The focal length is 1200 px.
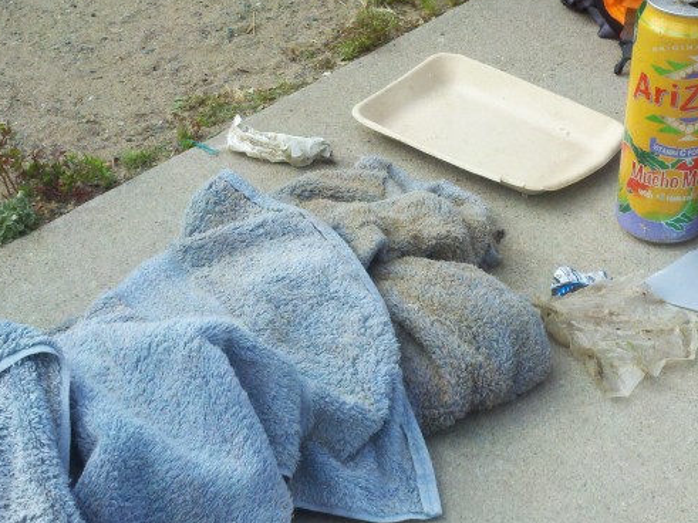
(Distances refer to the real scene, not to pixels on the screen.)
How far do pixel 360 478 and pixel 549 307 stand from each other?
58 cm

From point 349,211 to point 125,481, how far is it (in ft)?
2.77

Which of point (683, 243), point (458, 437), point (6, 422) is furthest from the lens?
point (683, 243)

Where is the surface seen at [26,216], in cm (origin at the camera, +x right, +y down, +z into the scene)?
(-73, -10, 283)

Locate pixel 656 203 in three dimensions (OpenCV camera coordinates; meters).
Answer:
(0.67, -0.12, 2.55)

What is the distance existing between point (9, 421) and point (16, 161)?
1271 millimetres

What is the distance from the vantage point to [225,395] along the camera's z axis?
6.36 ft

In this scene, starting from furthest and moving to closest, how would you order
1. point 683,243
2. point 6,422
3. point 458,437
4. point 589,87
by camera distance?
point 589,87 > point 683,243 > point 458,437 > point 6,422

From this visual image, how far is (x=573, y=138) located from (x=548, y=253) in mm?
479

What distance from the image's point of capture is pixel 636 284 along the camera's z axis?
246 centimetres

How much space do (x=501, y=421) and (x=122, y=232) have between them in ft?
3.42

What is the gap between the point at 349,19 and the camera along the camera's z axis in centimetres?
370

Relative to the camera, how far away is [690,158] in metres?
2.45

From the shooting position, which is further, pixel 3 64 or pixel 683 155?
pixel 3 64

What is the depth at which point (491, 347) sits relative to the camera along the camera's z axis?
7.15ft

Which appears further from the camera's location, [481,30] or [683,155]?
[481,30]

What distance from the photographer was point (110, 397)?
6.38 ft

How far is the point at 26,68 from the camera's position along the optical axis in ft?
11.8

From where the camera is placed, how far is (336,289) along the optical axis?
7.36ft

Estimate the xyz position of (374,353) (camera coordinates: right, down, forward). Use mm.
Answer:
(46, 162, 2134)

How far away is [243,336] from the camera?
2.02 m

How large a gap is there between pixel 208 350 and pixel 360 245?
1.57ft

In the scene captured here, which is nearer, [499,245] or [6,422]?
[6,422]
